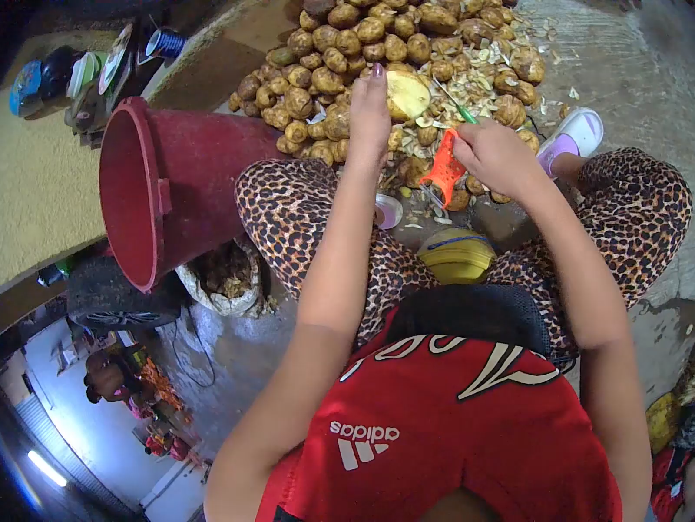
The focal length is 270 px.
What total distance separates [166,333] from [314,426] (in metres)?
1.971

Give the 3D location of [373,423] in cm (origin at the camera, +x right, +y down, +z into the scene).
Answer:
(1.7, 12.3, 17.6)

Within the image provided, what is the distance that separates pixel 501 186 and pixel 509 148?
1.68 inches

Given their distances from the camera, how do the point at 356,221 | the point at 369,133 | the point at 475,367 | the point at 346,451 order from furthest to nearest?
the point at 356,221, the point at 369,133, the point at 475,367, the point at 346,451

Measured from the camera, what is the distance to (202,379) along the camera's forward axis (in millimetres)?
1593

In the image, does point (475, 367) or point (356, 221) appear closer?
point (475, 367)

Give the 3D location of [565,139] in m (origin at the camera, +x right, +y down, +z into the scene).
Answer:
(0.502, -0.290, 0.425)

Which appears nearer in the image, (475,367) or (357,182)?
(475,367)

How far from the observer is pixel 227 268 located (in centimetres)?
98.7

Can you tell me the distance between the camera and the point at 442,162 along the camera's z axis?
0.329 meters

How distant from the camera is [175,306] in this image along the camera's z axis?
3.803 feet

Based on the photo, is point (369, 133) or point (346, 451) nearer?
point (346, 451)

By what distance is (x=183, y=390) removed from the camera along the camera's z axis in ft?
6.067

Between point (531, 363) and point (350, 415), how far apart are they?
0.164m

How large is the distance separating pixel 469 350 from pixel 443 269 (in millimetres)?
269

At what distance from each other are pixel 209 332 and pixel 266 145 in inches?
44.27

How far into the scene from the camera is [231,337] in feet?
4.127

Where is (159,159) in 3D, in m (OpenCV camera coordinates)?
(-0.344, -0.178, 0.371)

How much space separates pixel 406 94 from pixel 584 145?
0.504 meters

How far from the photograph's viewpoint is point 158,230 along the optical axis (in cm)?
38.9

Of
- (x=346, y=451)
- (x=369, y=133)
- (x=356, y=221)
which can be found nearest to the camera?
(x=346, y=451)

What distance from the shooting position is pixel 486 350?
0.673 feet

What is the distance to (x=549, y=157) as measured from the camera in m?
0.452
